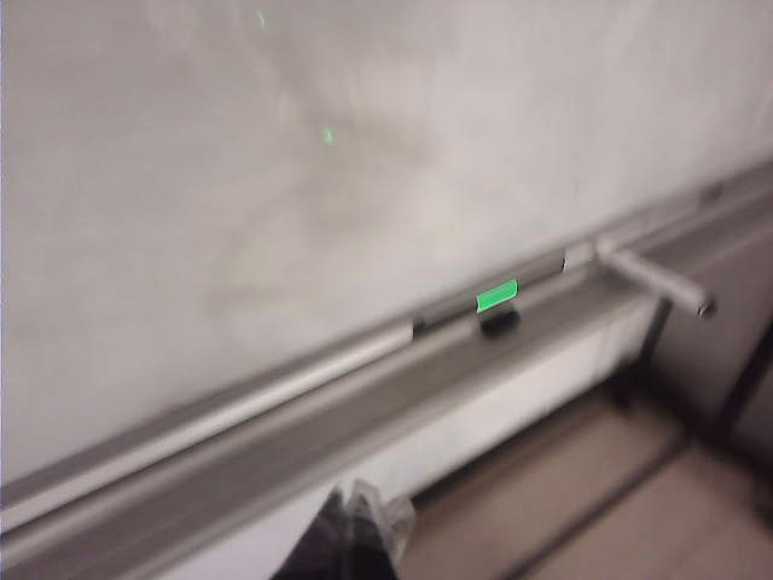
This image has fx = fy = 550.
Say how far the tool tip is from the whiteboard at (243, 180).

Approx. 8.7in

